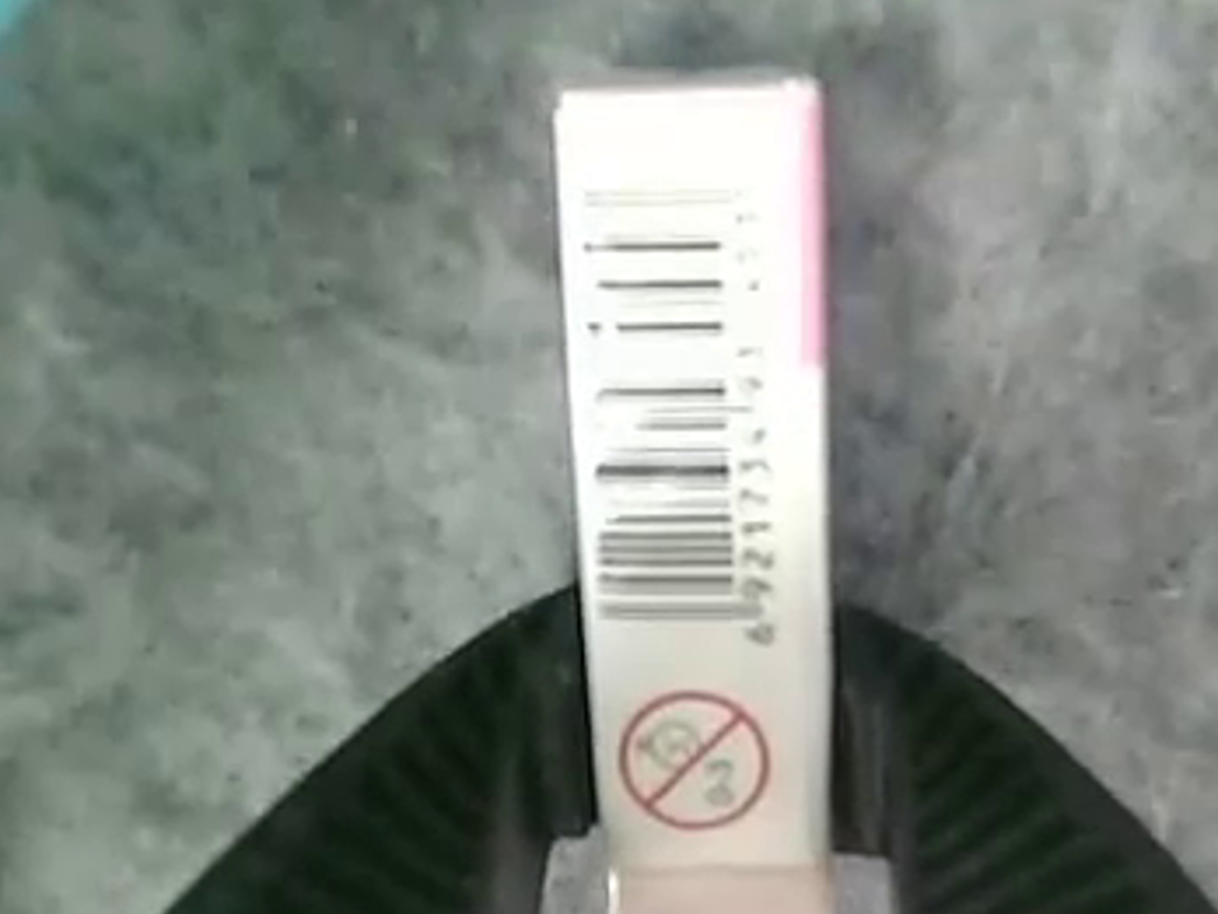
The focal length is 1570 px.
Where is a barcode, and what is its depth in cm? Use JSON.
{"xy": [659, 246], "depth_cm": 10.3}
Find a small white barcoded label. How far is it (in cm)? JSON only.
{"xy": [691, 176], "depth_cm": 10.2}
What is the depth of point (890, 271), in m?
0.118
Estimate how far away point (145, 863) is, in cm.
13.1
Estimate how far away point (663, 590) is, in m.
0.111
